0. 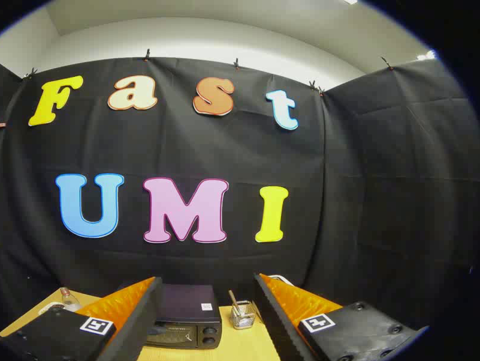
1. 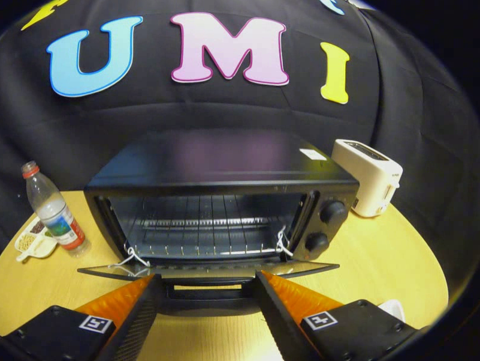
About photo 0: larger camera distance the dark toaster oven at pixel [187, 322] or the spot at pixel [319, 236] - the spot at pixel [319, 236]
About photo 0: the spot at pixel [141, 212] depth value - 72.6 cm
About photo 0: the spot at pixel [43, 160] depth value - 57.1 cm
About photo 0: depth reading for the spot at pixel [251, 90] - 112.0 cm
